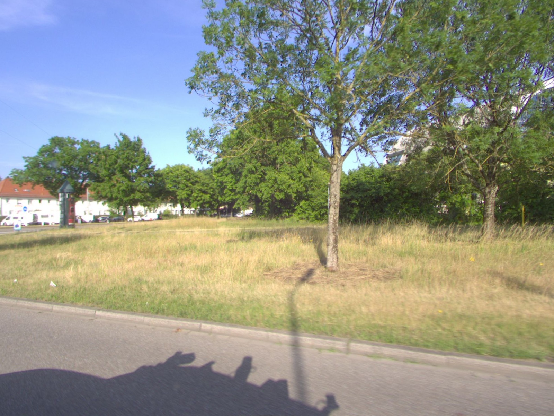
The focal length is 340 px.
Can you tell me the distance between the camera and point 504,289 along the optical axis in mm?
7031

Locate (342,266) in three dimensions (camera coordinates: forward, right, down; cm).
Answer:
(1031, 198, 170)

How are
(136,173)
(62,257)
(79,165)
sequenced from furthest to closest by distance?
1. (79,165)
2. (136,173)
3. (62,257)

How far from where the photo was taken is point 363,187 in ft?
88.8

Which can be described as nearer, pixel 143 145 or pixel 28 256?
pixel 28 256

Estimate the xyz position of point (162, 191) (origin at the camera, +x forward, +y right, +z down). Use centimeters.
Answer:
(5111, -1739, -237)

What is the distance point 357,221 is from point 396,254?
17912 mm

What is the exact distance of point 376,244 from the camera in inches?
533

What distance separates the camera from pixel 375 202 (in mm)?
27620

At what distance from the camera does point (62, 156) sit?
169ft

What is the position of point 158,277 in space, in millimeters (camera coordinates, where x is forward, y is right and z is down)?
(8295, -2931, 1661)

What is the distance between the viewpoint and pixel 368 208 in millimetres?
27670

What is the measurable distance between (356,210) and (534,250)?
1787 cm

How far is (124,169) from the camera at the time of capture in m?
41.7

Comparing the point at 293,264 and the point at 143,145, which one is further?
the point at 143,145

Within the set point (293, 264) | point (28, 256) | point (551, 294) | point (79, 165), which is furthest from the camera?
point (79, 165)

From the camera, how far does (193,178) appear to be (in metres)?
52.9

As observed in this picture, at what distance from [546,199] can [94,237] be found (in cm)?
2988

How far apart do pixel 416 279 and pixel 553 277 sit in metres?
3.05

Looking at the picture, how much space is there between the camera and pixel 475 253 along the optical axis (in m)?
9.38

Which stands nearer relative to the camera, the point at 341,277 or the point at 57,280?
the point at 57,280

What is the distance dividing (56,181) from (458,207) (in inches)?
2128

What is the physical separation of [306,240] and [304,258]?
3629 mm
